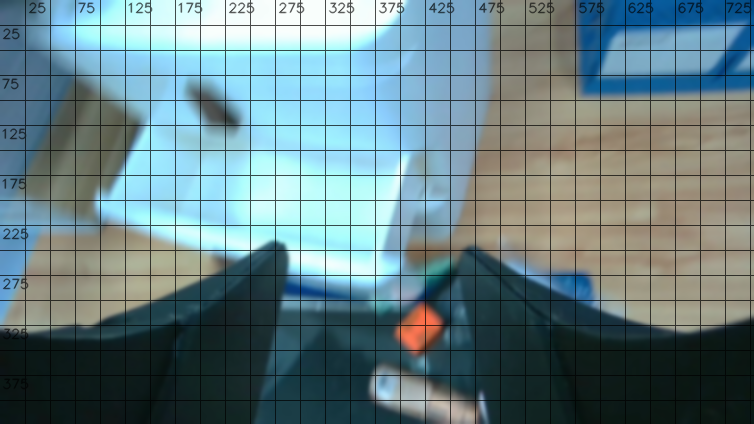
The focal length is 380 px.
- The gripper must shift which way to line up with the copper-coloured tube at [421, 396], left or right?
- right
